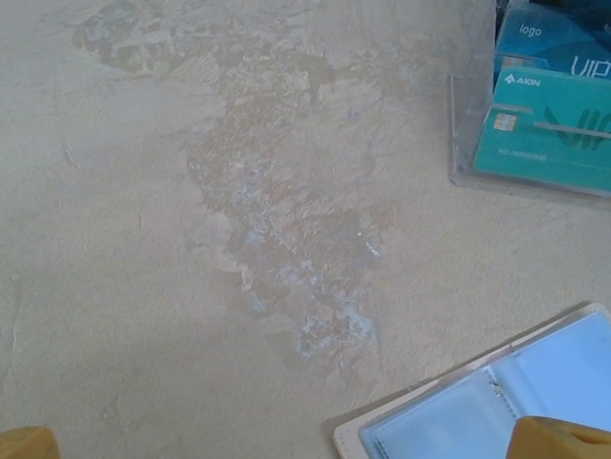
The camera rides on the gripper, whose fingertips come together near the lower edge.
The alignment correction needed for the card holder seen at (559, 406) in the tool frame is 131 mm right and 75 mm down.
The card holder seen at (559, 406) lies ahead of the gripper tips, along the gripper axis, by 94 mm.
